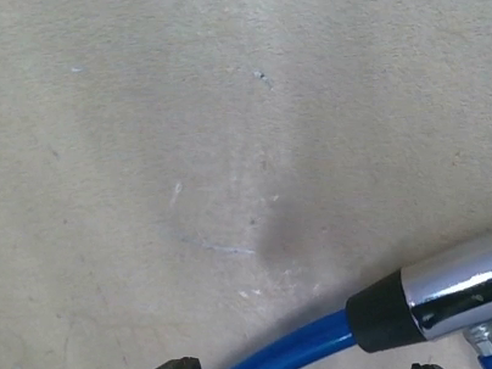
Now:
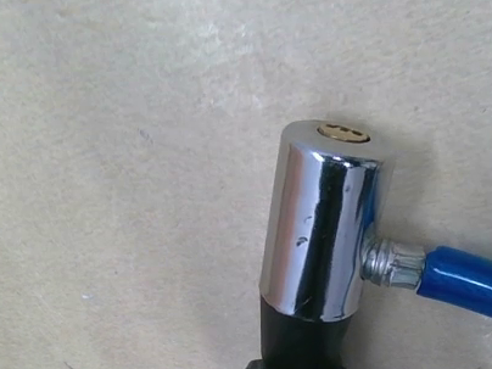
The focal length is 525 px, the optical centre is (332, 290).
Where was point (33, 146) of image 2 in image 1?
out of view
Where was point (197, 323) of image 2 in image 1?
[188, 101]
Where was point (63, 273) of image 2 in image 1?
[53, 41]
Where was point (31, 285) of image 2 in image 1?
[17, 55]
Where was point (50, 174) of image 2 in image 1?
out of view
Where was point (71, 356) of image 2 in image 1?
[55, 138]
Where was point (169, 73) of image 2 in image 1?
out of view
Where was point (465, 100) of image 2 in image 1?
out of view
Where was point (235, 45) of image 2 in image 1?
out of view
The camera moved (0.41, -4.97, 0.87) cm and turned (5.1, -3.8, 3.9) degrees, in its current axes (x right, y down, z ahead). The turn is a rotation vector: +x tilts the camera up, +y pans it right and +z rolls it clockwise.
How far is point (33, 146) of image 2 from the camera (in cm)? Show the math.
Match in image 1: out of view, so can't triangulate
Depth by eye ≈ 14.3 cm
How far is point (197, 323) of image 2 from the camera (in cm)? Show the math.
Match in image 1: (188, 101)
Lens distortion: small
Corrected for the turn = (188, 101) rotated by (-5.1, 3.8, -3.9) degrees = (218, 163)
Disparity in y = 163 - 323 = -160 px
Pixels from centre = 163 - 290 = -127 px
Depth = (focal length * move down - pixels from centre * move ahead) / disparity = (525 * (-4.97) - (-127) * 0.87) / (-160) = (-2609.25 - (-110.49)) / (-160) = -2498.76 / (-160) = 15.6 cm
